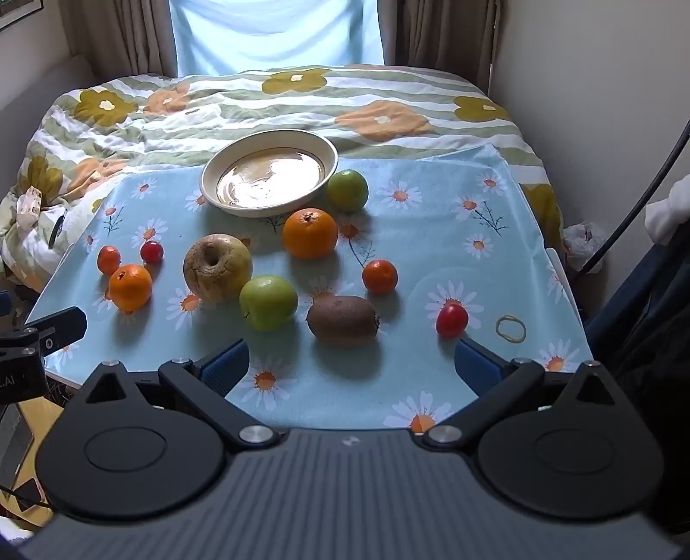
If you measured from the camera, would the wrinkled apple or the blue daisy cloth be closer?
The wrinkled apple
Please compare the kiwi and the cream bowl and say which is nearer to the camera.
The kiwi
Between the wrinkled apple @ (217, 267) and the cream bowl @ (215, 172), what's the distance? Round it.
22 cm
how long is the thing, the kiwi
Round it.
7 cm
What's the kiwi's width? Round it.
4 cm
